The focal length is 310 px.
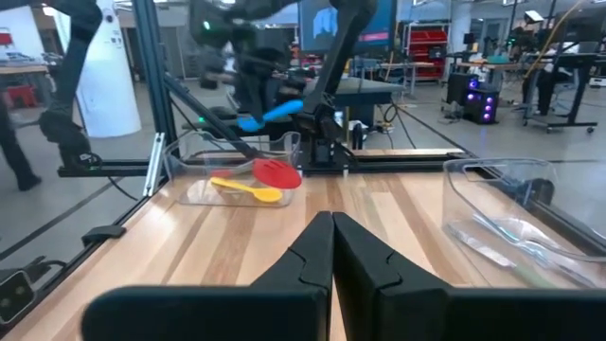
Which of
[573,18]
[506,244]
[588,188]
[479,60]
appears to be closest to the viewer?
[506,244]

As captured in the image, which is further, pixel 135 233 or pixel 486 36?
pixel 486 36

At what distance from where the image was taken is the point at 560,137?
146.59 inches

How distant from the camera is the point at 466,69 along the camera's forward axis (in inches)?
188.28

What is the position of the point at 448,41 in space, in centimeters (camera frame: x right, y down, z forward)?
(232.7, -208.3, 489.8)

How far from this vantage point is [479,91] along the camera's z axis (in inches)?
171.56

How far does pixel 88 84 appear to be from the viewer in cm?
357.4

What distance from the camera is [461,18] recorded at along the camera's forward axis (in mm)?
4773

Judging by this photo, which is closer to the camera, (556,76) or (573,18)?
(573,18)

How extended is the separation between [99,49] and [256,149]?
384.1 centimetres

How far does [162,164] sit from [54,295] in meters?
0.367

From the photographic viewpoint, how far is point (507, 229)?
0.489m

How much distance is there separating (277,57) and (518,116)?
17.649ft

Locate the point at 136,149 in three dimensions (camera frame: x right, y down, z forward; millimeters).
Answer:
(-1939, -253, 3557)

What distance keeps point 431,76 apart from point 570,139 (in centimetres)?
217.1

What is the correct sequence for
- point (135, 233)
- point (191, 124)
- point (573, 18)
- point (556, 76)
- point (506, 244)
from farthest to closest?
point (556, 76) → point (573, 18) → point (191, 124) → point (135, 233) → point (506, 244)

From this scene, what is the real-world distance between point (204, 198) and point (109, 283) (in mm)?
246

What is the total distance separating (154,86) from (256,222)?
1.256 feet

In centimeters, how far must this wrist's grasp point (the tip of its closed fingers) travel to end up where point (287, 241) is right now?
38.4

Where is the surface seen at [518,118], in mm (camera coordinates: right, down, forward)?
(3262, -790, 4621)

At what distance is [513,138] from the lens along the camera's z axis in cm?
371.0

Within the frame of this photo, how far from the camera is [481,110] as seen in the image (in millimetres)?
4361

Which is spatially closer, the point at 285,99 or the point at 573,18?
the point at 285,99

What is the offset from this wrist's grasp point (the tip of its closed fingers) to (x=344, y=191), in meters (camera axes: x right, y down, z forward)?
(0.074, 0.025, 0.531)

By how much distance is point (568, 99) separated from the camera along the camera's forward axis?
4322 millimetres

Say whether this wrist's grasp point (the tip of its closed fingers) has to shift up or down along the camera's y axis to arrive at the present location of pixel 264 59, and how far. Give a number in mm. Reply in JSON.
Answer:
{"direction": "up", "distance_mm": 203}

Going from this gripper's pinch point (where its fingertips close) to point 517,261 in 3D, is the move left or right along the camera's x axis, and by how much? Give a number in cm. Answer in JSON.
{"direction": "right", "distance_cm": 28.4}
